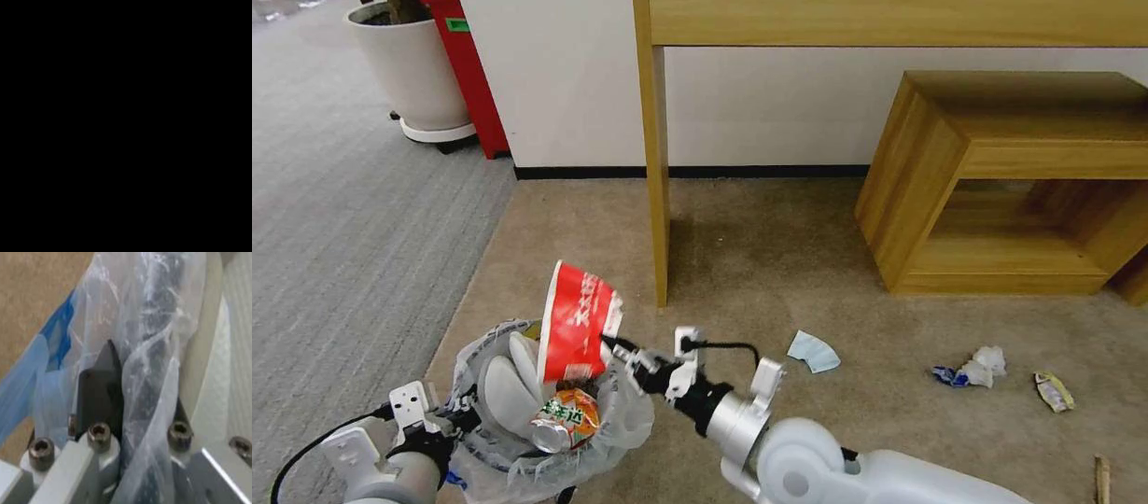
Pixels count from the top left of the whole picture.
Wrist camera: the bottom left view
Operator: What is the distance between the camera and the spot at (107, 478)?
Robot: around 9.8 cm
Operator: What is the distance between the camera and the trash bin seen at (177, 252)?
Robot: around 11.9 cm
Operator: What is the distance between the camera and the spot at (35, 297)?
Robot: around 50.3 cm
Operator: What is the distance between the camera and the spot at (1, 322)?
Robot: around 46.2 cm
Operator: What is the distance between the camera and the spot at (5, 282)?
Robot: around 49.7 cm
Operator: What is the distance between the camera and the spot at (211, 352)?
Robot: around 15.2 cm
